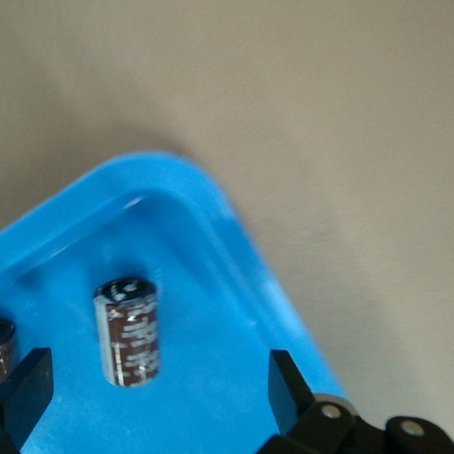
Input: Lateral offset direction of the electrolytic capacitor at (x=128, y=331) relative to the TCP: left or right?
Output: left
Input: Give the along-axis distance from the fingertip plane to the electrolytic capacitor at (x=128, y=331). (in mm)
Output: 8
